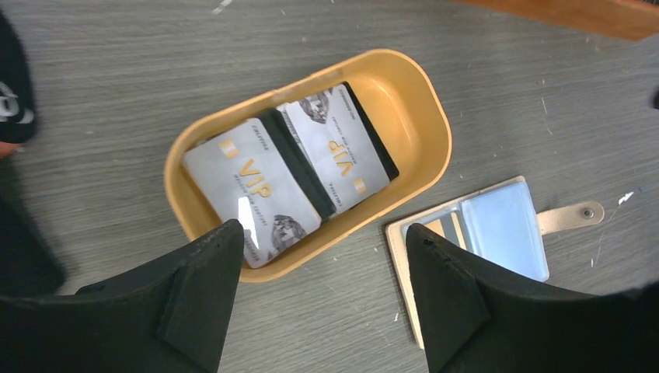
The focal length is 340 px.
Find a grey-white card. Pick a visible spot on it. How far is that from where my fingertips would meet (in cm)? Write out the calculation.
Where the fingertips would meet: at (323, 229), depth ~ 14.9 cm
Grey-white card: at (236, 167), depth ~ 21.5 cm
Forward = object depth - fingertip depth = 21.5 - 14.9 = 6.6 cm
Right of the fingertips ~ -5.7 cm
Down from the fingertips ~ -3.1 cm
Total distance = sqrt(forward**2 + right**2 + down**2) = sqrt(6.6**2 + (-5.7)**2 + (-3.1)**2) = 9.3 cm
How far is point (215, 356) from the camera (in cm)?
11.3
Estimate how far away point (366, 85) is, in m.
0.263
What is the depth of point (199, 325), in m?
0.099
